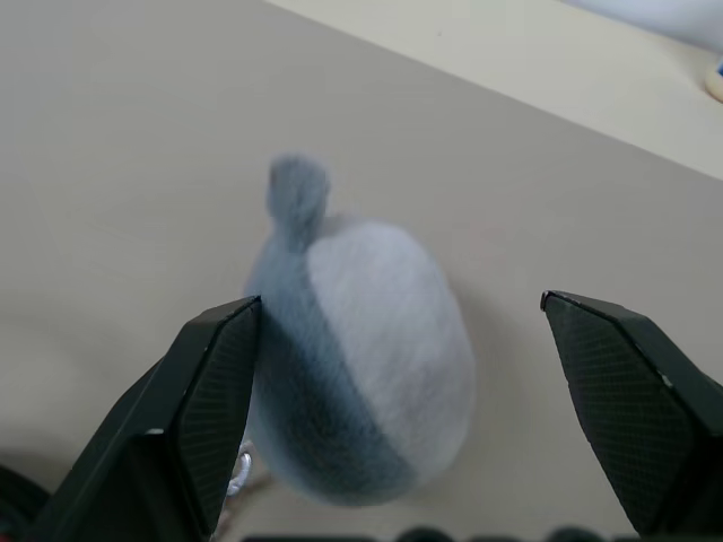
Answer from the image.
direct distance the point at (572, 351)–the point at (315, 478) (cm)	6
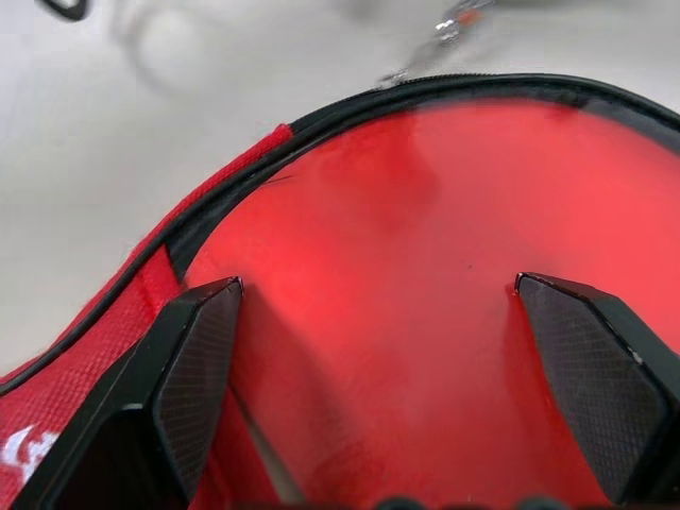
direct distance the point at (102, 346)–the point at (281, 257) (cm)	5
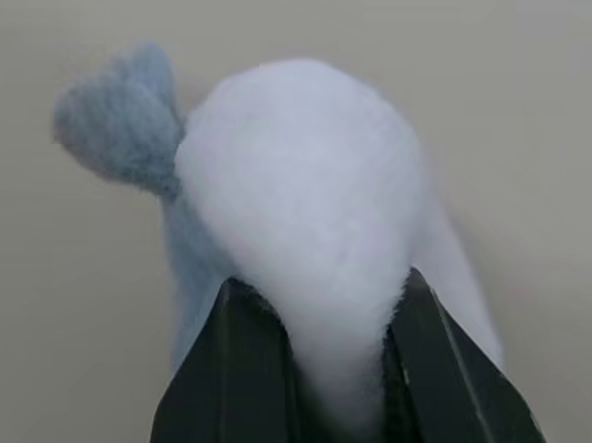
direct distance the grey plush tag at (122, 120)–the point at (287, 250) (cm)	4
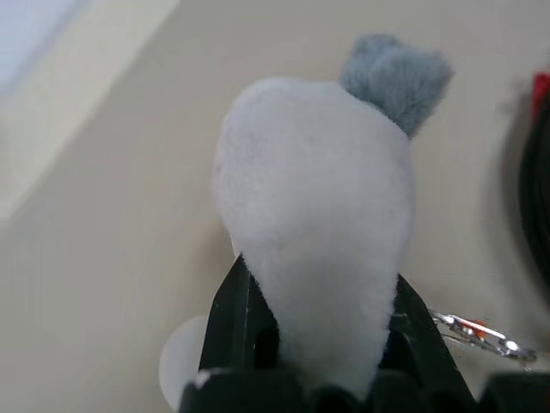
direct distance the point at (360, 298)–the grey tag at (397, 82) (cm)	5
